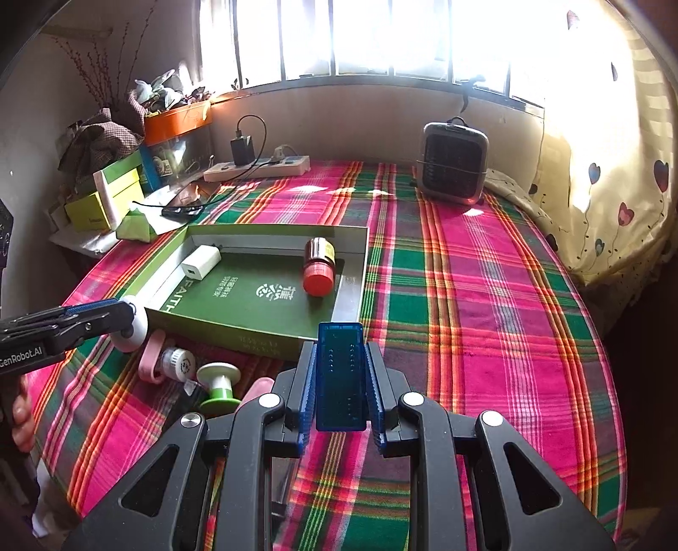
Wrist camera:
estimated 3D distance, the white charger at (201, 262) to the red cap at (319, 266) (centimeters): 14
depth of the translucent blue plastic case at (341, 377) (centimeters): 11
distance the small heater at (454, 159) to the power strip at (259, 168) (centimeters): 40
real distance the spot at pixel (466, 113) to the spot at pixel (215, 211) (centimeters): 57
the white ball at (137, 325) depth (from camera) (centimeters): 14
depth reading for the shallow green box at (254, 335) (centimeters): 18
